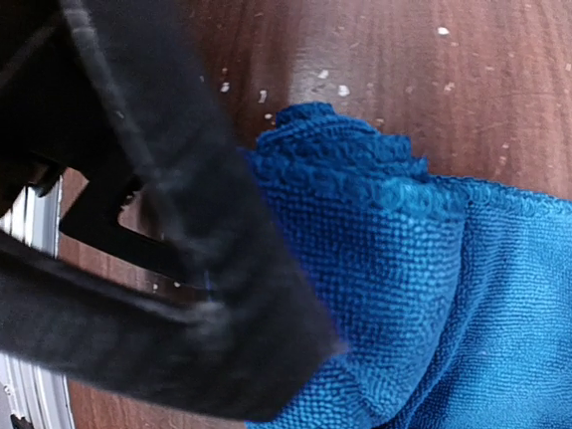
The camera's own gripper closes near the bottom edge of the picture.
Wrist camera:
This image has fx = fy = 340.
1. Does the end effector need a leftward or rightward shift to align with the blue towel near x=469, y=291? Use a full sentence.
From the hand's current position, the blue towel near x=469, y=291 is to the right.
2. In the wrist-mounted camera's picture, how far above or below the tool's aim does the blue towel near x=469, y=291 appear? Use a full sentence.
In the eye-in-hand camera, the up/down gap between the gripper's aim and the blue towel near x=469, y=291 is 40 mm up.
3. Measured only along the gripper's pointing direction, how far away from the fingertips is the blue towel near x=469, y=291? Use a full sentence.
Moving straight along its axis, the tool tip reaches the level of the blue towel near x=469, y=291 after 9 mm.
